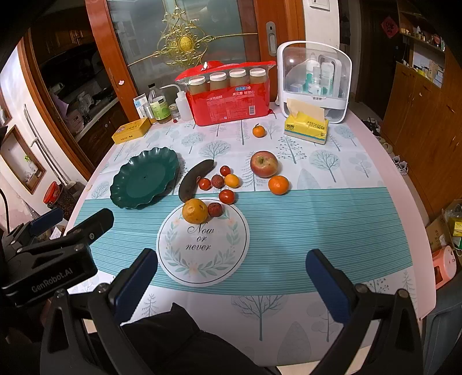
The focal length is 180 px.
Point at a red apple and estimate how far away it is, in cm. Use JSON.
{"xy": [263, 163], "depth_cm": 39.2}
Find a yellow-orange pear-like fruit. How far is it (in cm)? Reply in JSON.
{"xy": [195, 211], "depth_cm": 34.4}
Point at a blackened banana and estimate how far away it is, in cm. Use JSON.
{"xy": [195, 179], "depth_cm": 42.9}
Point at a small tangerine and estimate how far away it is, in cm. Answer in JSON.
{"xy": [259, 130], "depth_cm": 51.2}
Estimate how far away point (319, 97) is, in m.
0.461
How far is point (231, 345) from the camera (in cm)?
21.9
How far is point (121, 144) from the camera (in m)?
0.680
